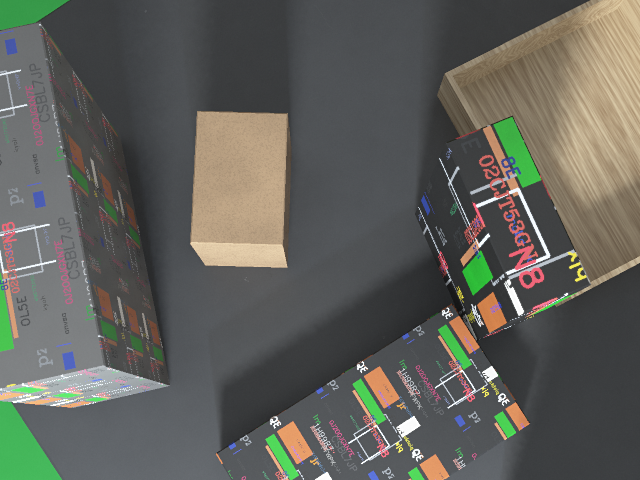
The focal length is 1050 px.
depth to pixel <363, 348>:
70.2 centimetres
camera proximity pixel <454, 303> vs pixel <89, 392>:
Pixel <89, 392>
est. distance the box at <389, 415> to pixel <339, 432>:
3.3 centimetres
the box at <389, 415> depth value:
66.0 centimetres
camera depth of pixel <339, 432>:
65.9 centimetres
estimated 3D distance, pixel <454, 303> to pixel <89, 392>:
24.8 centimetres
